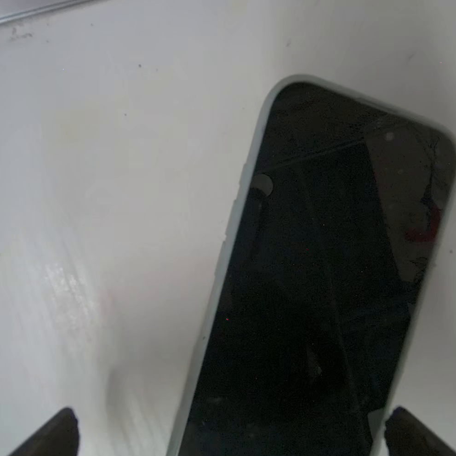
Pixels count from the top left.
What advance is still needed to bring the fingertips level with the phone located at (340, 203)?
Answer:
In the pointing direction, the distance still to close between the jaws and the phone located at (340, 203) is 40 mm.
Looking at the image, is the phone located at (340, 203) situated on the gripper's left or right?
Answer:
From the hand's current position, the phone located at (340, 203) is to the right.
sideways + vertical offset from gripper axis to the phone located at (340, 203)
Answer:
In the gripper's own frame, pointing the fingers straight at the phone located at (340, 203) calls for a shift of 39 mm to the right and 52 mm up.
